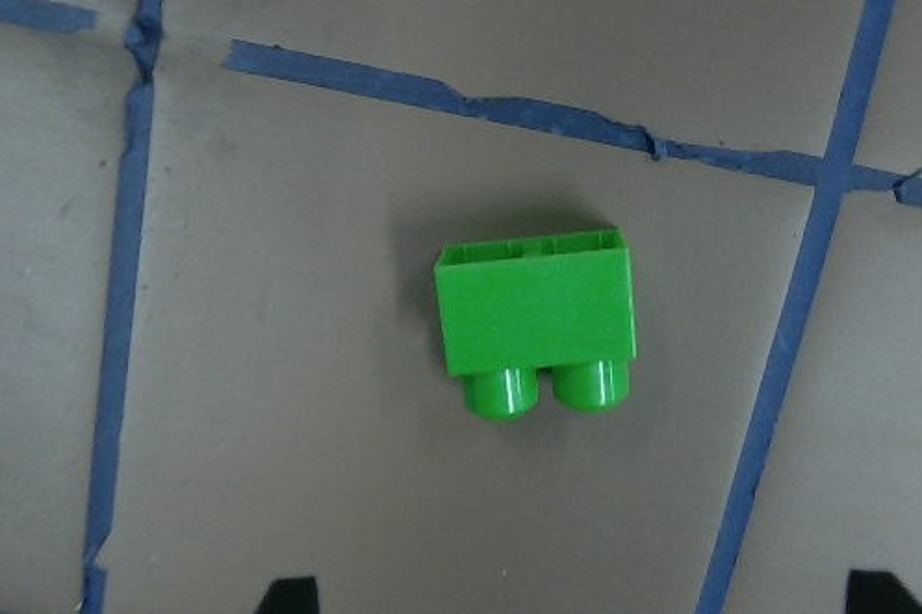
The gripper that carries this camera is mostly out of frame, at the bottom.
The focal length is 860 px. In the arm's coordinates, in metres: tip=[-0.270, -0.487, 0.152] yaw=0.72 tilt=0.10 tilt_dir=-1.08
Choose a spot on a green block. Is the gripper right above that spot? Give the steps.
Green block: pixel (529, 303)
Going straight down, the gripper lands at: (560, 386)
Error right in the picture ~ -0.010 m
Error up in the picture ~ 0.030 m
Picture right, in the arm's axes = (cos(yaw), sin(yaw)) = (cos(0.72), sin(0.72)) = (0.752, 0.659)
Picture up, in the arm's axes = (-sin(yaw), cos(yaw)) = (-0.659, 0.752)
Move = error right * picture right + error up * picture up = -0.010 * (0.752, 0.659) + 0.030 * (-0.659, 0.752) = (-0.027, 0.016) m
Target = tip + move = (-0.270, -0.487) + (-0.027, 0.016) = (-0.297, -0.471) m
Length of the move = sqrt((-0.027)**2 + 0.016**2) = 0.031 m
Lined up (within 0.02 m)? 0.031 >= 0.02, so no
